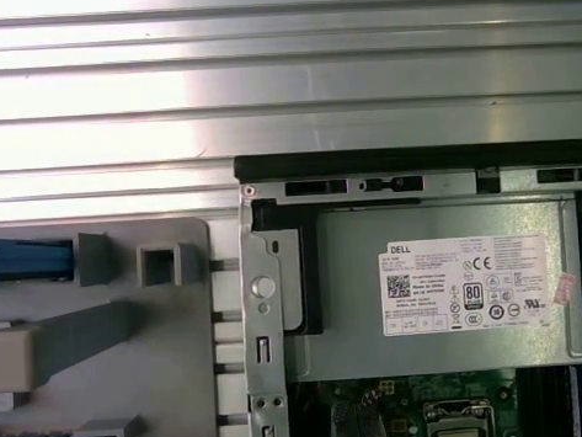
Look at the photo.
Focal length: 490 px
The point at (176, 425) to the point at (219, 67), how far? Use mm. Number only. Answer: 278
What is the distance between the camera and the point at (219, 67)? Use mm. Number only. Answer: 391
Which one's nearer, the point at (526, 69) or the point at (448, 235)? Answer: point at (448, 235)
How far is the point at (546, 436) from me, looking through this camera? Use mm. Number only. Answer: 337
How far from the camera would you say the point at (99, 148) is? Use mm. Number only. Answer: 393
What's the range from the camera to the point at (539, 116)? Use mm. Number only. Answer: 374
Say how far the point at (546, 436) is from the point at (526, 69). Use mm. Number only. Answer: 282
Looking at this photo, what's the depth of the point at (176, 425)? Use mm. Number only. Answer: 370
